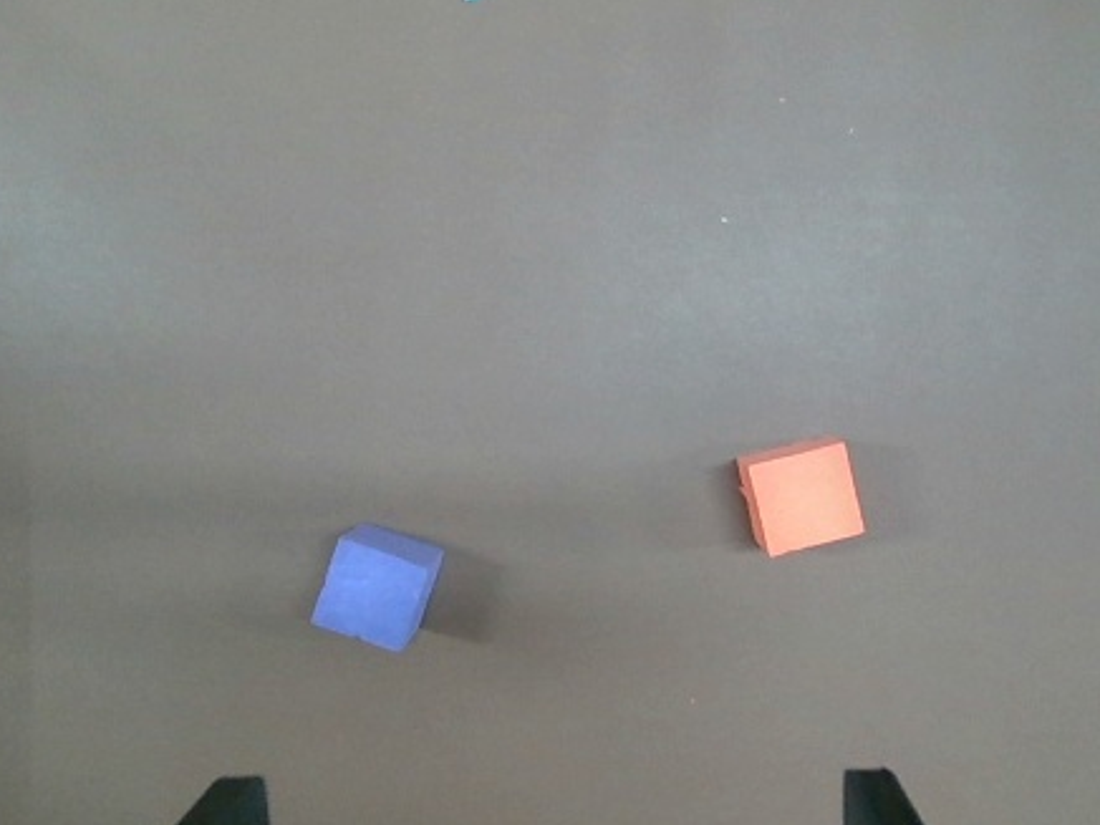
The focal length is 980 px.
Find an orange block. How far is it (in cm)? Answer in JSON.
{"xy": [801, 490], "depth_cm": 60.4}
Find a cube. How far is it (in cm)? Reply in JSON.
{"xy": [384, 571], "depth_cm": 61.0}
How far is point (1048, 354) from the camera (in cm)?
65.4
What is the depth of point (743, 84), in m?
0.642
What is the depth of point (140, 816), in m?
0.683
